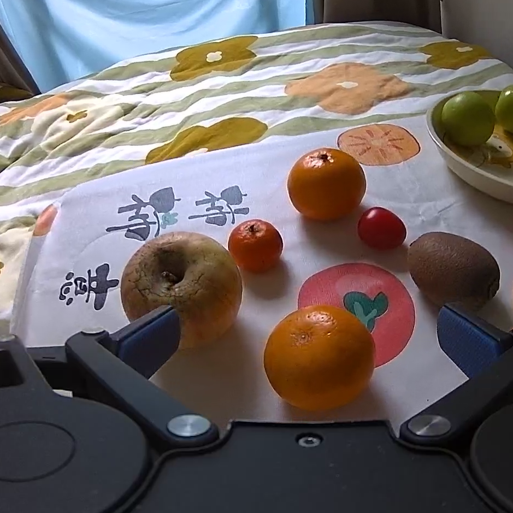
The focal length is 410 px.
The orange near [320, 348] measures 56 millimetres across.
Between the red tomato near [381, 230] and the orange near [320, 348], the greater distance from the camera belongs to the red tomato.
